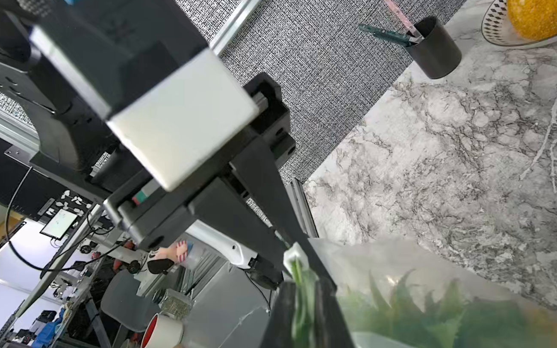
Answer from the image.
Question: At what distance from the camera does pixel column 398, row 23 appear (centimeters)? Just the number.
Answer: 69.6

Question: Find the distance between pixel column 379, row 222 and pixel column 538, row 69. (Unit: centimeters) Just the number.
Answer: 34.9

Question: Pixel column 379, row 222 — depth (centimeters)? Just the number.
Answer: 52.5

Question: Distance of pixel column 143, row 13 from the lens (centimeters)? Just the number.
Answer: 7.3

